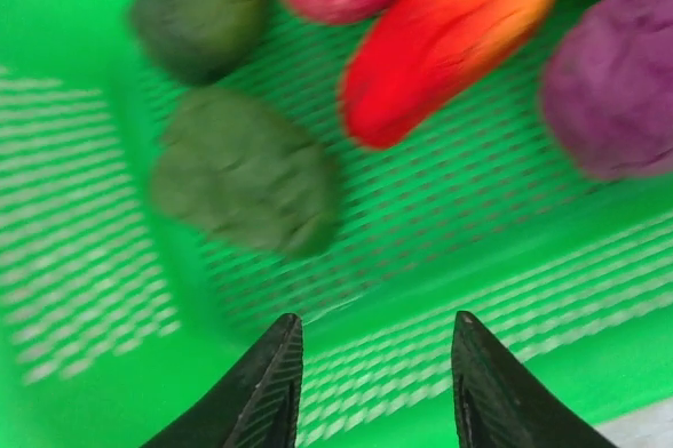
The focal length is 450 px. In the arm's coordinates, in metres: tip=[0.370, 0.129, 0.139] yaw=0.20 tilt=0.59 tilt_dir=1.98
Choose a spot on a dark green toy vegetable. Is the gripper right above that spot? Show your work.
Dark green toy vegetable: pixel (242, 174)
Going straight down, the gripper lands at: (411, 275)
Error right in the image: about -0.063 m
Error up in the image: about 0.044 m
Image right, in the arm's axes = (cos(yaw), sin(yaw)) = (cos(0.20), sin(0.20)) = (0.980, 0.199)
Image up, in the arm's axes = (-sin(yaw), cos(yaw)) = (-0.199, 0.980)
Move = error right * image right + error up * image up = -0.063 * (0.980, 0.199) + 0.044 * (-0.199, 0.980) = (-0.070, 0.031) m
Target = tip + move = (0.370, 0.129) + (-0.070, 0.031) = (0.300, 0.160) m
Length of the move = sqrt((-0.070)^2 + 0.031^2) = 0.077 m
Lined up (within 0.02 m)? 0.077 >= 0.02, so no
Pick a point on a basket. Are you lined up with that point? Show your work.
Basket: pixel (598, 279)
Going straight down, the gripper lands at: (411, 275)
Error right in the image: about 0.070 m
Error up in the image: about 0.004 m
Image right, in the arm's axes = (cos(yaw), sin(yaw)) = (cos(0.20), sin(0.20)) = (0.980, 0.199)
Image up, in the arm's axes = (-sin(yaw), cos(yaw)) = (-0.199, 0.980)
Move = error right * image right + error up * image up = 0.070 * (0.980, 0.199) + 0.004 * (-0.199, 0.980) = (0.068, 0.018) m
Target = tip + move = (0.370, 0.129) + (0.068, 0.018) = (0.438, 0.147) m
Length of the move = sqrt(0.068^2 + 0.018^2) = 0.070 m
Lined up (within 0.02 m)? 0.070 >= 0.02, so no
